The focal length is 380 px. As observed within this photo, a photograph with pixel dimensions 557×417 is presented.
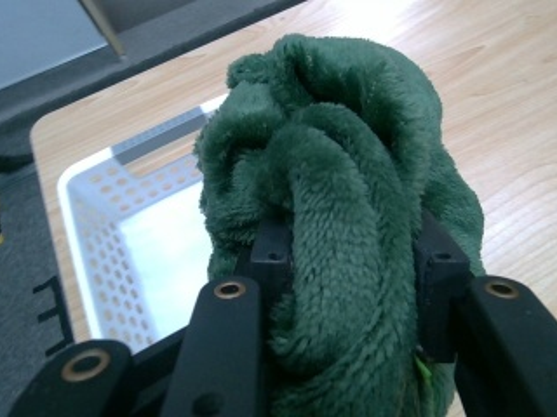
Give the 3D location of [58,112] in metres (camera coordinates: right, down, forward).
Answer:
(-0.250, -0.110, 0.446)

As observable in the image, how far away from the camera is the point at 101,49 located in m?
1.324

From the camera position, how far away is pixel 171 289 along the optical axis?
324mm

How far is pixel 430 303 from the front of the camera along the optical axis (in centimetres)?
6.9

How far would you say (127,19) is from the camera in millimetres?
1446

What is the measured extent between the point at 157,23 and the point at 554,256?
150.1cm

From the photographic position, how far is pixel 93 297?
25.3 centimetres

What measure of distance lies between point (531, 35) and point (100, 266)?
48.6 centimetres

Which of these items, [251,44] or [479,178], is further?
[251,44]

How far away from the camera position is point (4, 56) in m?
1.206

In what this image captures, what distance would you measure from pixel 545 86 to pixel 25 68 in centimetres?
144.2

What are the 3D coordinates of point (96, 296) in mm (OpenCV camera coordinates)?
(-121, 59, 259)

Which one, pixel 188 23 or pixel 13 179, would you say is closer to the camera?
pixel 13 179

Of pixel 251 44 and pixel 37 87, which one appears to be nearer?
pixel 251 44

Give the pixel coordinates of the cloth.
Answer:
[338, 198]

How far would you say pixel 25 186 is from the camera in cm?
116.2

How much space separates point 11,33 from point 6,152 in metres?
0.354

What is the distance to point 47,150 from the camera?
0.421m
